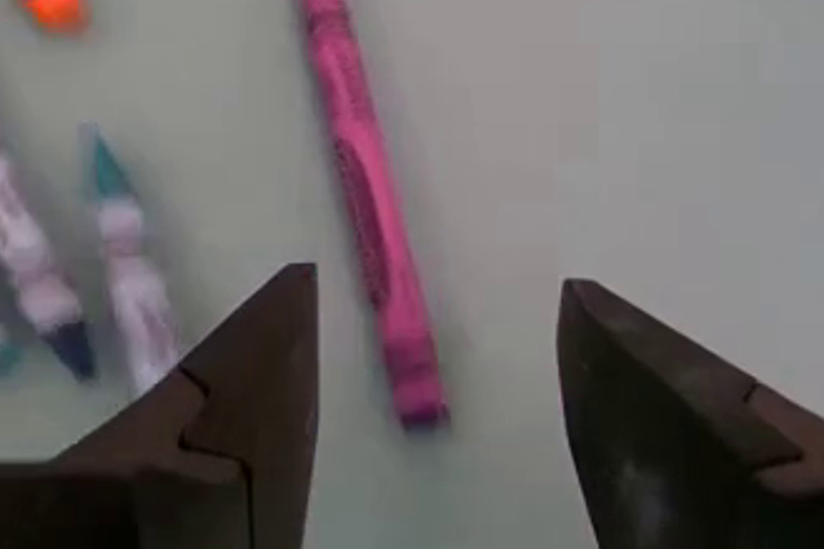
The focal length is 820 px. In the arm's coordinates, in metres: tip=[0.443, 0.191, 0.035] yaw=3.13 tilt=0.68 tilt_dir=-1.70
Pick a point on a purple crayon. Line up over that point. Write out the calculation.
Purple crayon: pixel (364, 186)
Spot straight below the gripper: (413, 341)
Offset right in the image ≈ -0.008 m
Offset up in the image ≈ 0.026 m
Image right, in the arm's axes = (cos(yaw), sin(yaw)) = (cos(3.13), sin(3.13)) = (-1.000, 0.012)
Image up, in the arm's axes = (-sin(yaw), cos(yaw)) = (-0.012, -1.000)
Move = offset right * image right + offset up * image up = -0.008 * (-1.000, 0.012) + 0.026 * (-0.012, -1.000) = (0.008, -0.026) m
Goal = tip + move = (0.443, 0.191) + (0.008, -0.026) = (0.451, 0.165) m
Length of the move = sqrt(0.008^2 + (-0.026)^2) = 0.027 m
Lined up to begin with (within 0.02 m)? 0.027 >= 0.02, so no
